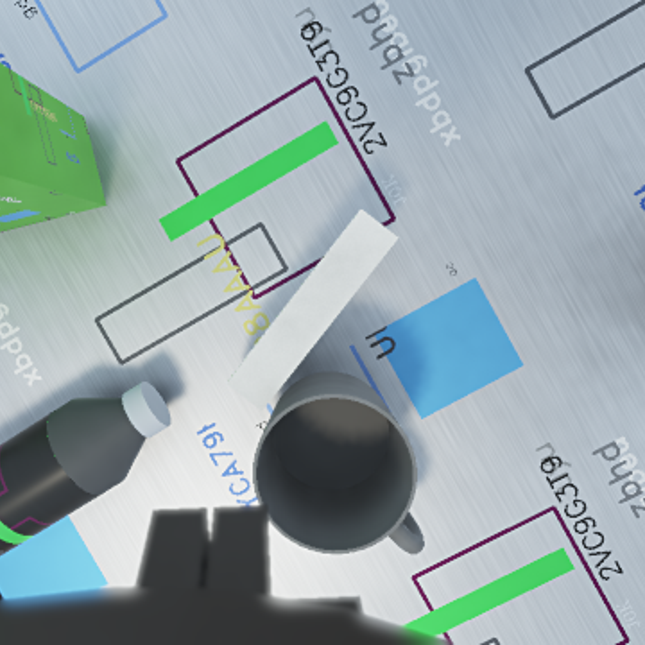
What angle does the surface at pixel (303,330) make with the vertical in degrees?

90

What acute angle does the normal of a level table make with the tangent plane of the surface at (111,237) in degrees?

90

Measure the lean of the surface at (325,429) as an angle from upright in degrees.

90

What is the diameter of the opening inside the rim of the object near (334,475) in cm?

8

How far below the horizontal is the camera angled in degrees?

85

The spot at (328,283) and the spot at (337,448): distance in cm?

12

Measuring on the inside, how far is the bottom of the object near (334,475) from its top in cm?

8

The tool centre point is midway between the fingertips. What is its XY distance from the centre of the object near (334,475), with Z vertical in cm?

6

